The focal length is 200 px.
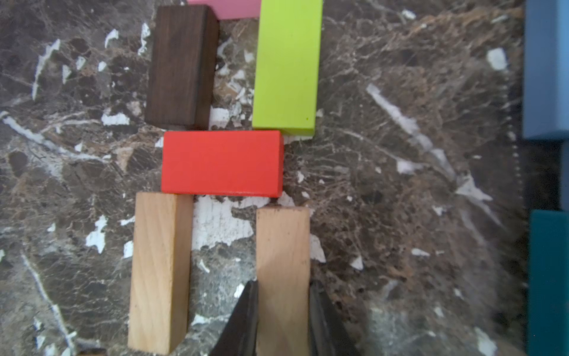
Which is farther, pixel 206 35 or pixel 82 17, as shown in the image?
pixel 82 17

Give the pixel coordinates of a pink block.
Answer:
[233, 7]

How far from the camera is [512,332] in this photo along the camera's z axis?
0.290ft

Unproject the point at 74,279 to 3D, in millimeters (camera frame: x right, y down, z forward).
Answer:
(-132, 59, 126)

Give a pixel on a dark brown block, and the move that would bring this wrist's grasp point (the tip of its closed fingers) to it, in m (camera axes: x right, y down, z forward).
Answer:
(182, 67), offset (-0.052, -0.104, 0.007)

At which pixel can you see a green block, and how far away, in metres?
(288, 67), 0.094 metres

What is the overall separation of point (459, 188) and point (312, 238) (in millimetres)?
73

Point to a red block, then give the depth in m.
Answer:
(222, 163), 0.097 m

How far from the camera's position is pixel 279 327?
8.8 centimetres

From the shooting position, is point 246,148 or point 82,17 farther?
point 82,17

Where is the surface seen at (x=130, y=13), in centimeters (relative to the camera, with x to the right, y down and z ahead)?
(-9.7, -9.9, 12.8)

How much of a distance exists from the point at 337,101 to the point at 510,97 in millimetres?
78

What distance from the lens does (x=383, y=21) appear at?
10.2 centimetres

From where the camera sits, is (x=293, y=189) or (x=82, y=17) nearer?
(x=293, y=189)

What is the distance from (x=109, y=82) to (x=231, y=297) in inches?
5.78

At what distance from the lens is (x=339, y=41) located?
106 mm

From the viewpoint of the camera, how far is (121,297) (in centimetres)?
12.1

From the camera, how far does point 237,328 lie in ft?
0.22

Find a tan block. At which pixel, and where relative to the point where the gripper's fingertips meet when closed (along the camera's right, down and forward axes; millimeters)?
(159,271), offset (-63, -7, 6)

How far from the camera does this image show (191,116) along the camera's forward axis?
101 mm

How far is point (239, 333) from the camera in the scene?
6.4 cm

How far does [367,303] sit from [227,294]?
7.3 cm
